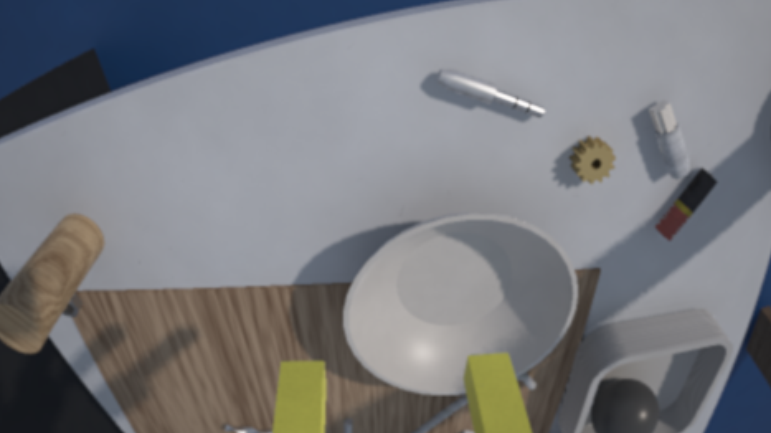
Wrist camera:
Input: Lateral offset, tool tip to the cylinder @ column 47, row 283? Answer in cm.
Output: That's 17.4 centimeters left.
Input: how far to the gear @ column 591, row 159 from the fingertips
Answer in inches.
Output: Around 7.2 inches to the gear @ column 591, row 159.
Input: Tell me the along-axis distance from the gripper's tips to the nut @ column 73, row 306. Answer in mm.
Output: Roughly 141 millimeters.
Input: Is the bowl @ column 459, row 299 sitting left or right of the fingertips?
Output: Right, that's it.
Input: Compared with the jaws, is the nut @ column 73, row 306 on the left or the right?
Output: From what I can see, left.
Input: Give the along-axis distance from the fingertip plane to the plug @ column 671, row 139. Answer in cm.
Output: 13.5 centimeters forward.
